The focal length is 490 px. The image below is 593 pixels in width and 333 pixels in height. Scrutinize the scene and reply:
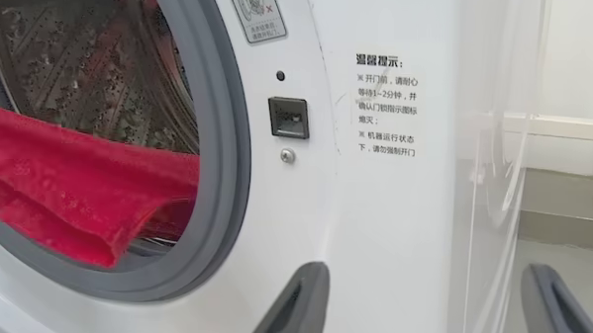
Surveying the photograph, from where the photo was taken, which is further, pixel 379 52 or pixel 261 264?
pixel 261 264

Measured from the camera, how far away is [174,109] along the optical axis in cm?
80.2

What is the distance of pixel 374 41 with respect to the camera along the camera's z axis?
22.4 centimetres

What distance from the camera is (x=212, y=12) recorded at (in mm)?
286

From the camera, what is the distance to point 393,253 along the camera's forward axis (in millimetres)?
256

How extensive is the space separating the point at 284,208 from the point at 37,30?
0.501 meters

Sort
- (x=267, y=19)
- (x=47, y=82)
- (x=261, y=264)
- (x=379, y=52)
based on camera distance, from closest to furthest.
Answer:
(x=379, y=52) < (x=267, y=19) < (x=261, y=264) < (x=47, y=82)

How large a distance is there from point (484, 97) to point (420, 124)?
0.204 ft

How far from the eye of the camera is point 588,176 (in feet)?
3.595

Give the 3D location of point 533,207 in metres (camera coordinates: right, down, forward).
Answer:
(0.520, 0.083, 1.006)

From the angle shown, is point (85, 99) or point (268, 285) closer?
point (268, 285)

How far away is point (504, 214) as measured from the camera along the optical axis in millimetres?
428

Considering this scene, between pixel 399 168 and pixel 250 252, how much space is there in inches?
5.41

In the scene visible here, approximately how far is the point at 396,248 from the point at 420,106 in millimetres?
78

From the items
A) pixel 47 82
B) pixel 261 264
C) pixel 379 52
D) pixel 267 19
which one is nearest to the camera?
pixel 379 52

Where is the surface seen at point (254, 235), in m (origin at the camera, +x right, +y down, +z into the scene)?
(-0.026, 0.045, 0.327)

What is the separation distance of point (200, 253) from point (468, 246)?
7.28 inches

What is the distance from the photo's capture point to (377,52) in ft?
0.737

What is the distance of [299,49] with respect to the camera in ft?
0.870

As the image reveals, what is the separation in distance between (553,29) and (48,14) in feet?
3.095

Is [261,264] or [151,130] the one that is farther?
[151,130]

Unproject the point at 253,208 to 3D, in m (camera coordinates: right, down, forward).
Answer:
(-0.026, 0.026, 0.319)

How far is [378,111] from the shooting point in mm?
233
